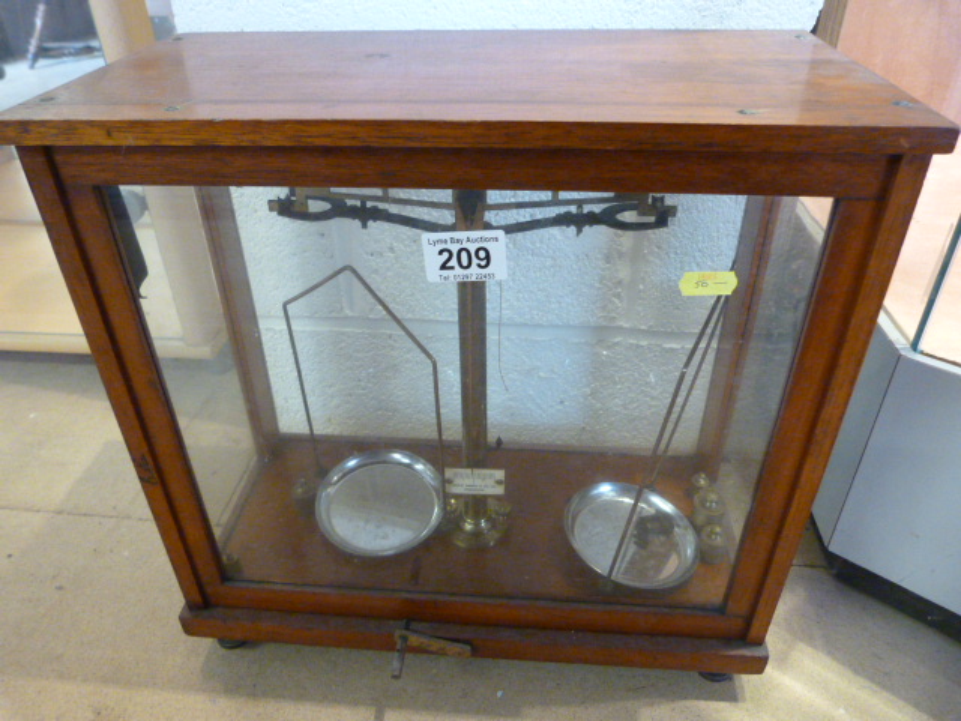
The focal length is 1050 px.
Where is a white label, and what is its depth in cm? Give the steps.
Position in the image: (466, 256)
Opposite edges: (424, 256), (506, 256)
Size in pixels = 506 - 424 = 82 px
Physical size ~ 3.8 cm
Distance = focal length * physical size / size in pixels = 1050 * 3.8 / 82 = 48.7 cm
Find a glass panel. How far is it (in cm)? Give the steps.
Position in the image: (493, 386)
Opposite edges: (174, 404), (787, 368)
Size in pixels = sqrt((787 - 174)**2 + (404 - 368)**2) = 614 px
Physical size ~ 33.1 cm
Distance = focal length * physical size / size in pixels = 1050 * 33.1 / 614 = 56.6 cm
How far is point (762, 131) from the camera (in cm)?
40.5
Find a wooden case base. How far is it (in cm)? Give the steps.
Position in the image: (482, 639)
Opposite edges: (180, 621), (766, 661)
Size in pixels = sqrt((766 - 180)**2 + (661 - 621)**2) = 587 px
Physical size ~ 31.8 cm
Distance = focal length * physical size / size in pixels = 1050 * 31.8 / 587 = 56.9 cm
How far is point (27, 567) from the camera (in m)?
0.68
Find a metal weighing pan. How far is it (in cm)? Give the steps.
Position in the image: (646, 538)
Opposite edges: (568, 503), (695, 567)
Size in pixels = sqrt((695 - 568)**2 + (567 - 503)**2) = 142 px
Physical size ~ 8.1 cm
Distance = focal length * physical size / size in pixels = 1050 * 8.1 / 142 = 59.9 cm
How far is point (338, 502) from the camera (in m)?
0.61
